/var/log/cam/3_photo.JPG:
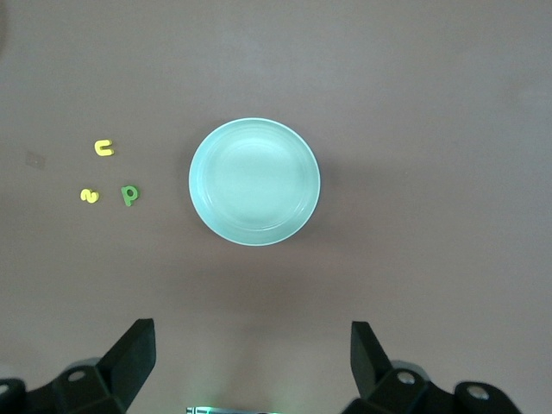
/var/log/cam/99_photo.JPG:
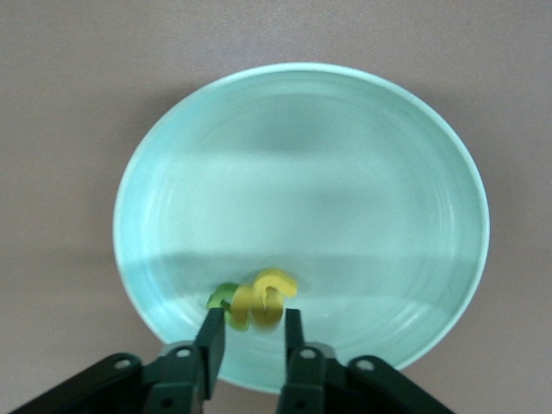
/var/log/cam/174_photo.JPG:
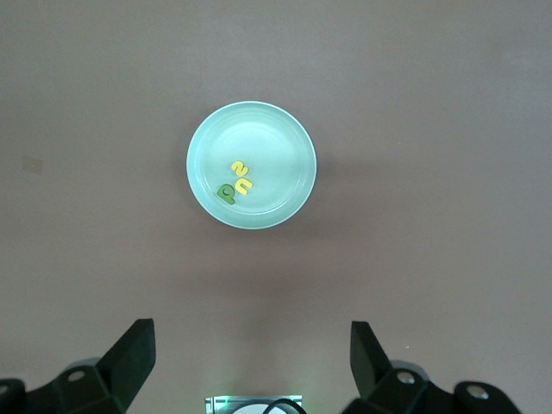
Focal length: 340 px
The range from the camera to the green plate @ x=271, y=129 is 20.2 inches.
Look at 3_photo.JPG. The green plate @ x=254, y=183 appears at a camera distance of 20.7 inches.
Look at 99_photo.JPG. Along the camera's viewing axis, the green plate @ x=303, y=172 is 7.2 inches out.
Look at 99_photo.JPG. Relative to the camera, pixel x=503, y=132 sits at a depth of 6.8 inches.
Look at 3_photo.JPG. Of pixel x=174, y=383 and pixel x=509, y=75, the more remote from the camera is pixel x=174, y=383.
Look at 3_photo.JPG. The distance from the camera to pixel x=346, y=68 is 18.9 inches.
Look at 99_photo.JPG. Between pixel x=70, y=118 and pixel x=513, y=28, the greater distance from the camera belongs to pixel x=70, y=118.
